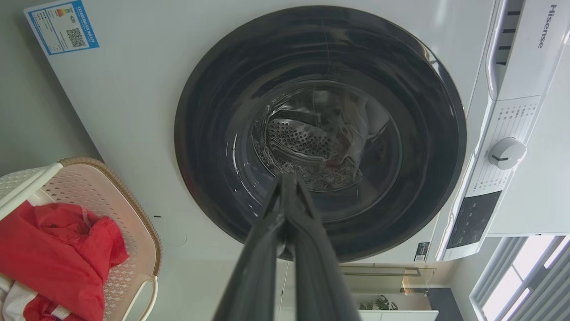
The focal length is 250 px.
> What distance is pixel (435, 22) from the camera at?
33.3 cm
> What distance is pixel (29, 140) from the camera at?
40.7 cm
> What distance is pixel (399, 4) from the camera at?
33.0 cm
